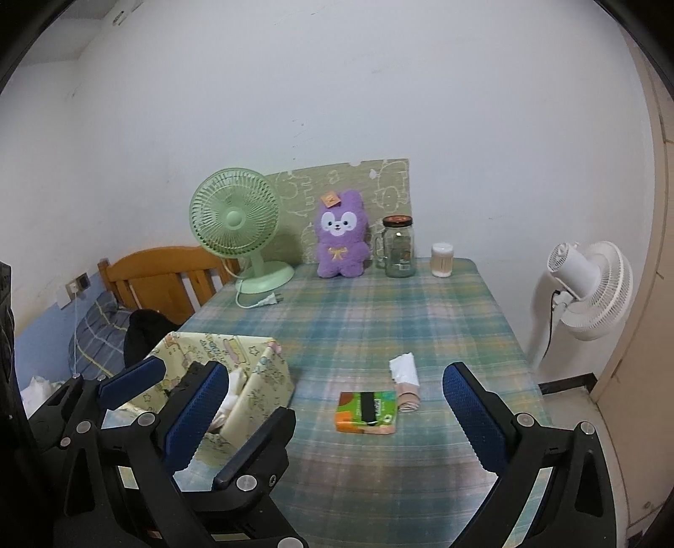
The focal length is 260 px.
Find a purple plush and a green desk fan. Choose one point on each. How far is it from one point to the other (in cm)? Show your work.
Purple plush: pixel (340, 225), depth ≈ 63.0 cm
Green desk fan: pixel (235, 206), depth ≈ 52.3 cm
Difference in the image plane ≈ 23.5 cm
Depth difference = 63.0 − 52.3 = 10.7 cm
Distance = √(difference in the image plane² + depth difference²) = √(23.5² + 10.7²) = 25.8 cm
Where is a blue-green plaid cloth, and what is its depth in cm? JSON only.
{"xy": [413, 486], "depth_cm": 20.7}
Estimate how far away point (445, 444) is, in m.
0.242
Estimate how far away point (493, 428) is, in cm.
6.4
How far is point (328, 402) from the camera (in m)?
0.332
